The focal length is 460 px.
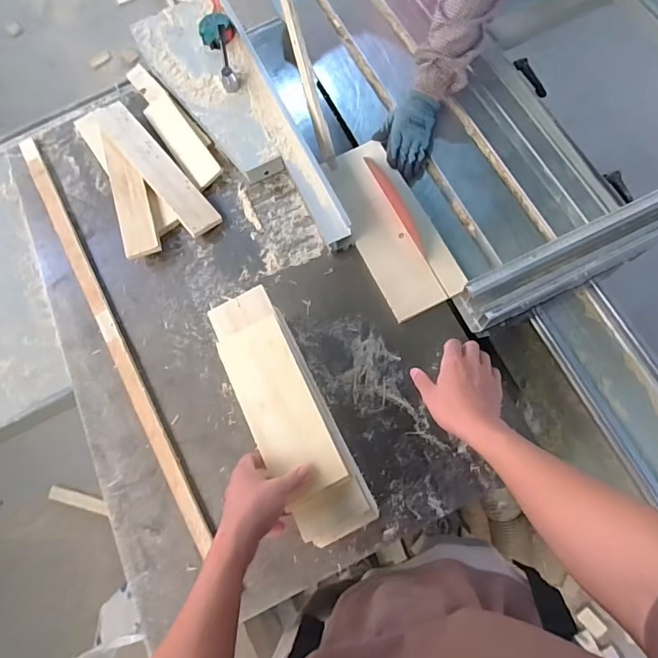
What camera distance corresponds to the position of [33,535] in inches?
47.42

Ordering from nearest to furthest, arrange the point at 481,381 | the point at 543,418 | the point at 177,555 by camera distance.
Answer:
the point at 481,381, the point at 177,555, the point at 543,418

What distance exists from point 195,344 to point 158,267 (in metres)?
0.17

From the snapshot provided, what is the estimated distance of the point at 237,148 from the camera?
0.82 metres

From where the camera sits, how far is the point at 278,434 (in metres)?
0.59

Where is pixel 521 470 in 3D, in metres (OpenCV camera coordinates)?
(0.201, 0.147, 0.481)

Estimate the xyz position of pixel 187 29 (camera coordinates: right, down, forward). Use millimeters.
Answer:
(-277, -590, 880)

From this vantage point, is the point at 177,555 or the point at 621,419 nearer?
the point at 177,555

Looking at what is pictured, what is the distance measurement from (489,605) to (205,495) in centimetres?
41.3

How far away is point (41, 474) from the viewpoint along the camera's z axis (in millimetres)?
1242

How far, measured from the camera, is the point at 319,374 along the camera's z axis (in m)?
0.75

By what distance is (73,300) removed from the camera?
2.600ft

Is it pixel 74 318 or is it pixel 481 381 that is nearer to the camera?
pixel 481 381

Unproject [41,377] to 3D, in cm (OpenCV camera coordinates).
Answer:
(-46.2, 7.6, 75.2)

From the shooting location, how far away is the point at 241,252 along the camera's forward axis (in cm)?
81.9

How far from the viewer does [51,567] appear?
1212 mm

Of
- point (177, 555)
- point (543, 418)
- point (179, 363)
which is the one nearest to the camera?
point (177, 555)

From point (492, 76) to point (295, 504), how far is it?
842mm

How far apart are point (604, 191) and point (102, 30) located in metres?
2.00

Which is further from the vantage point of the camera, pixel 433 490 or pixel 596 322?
pixel 596 322

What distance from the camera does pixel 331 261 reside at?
79.8 centimetres

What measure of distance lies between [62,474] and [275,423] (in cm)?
98.0

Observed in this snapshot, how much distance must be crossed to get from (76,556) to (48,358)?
73.9 cm
